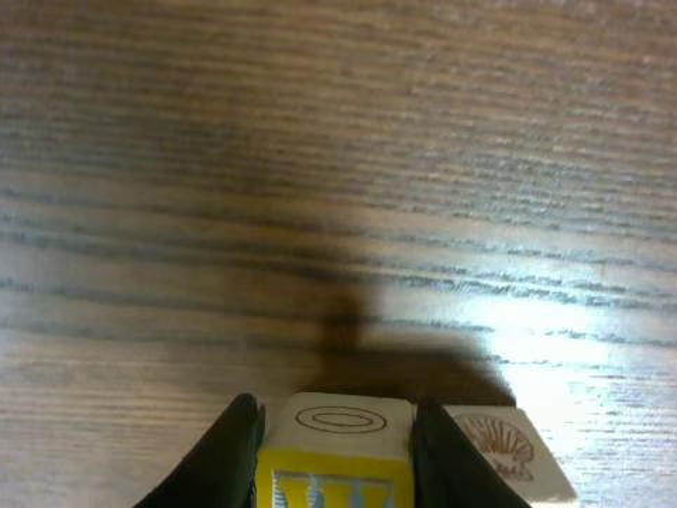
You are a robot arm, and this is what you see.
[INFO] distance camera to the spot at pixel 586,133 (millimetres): 96
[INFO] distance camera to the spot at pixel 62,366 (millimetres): 106
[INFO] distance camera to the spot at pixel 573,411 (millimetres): 124
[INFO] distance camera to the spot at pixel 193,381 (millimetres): 110
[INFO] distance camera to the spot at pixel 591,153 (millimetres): 98
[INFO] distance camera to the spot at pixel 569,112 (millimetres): 94
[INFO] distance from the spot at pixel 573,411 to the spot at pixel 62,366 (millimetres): 130
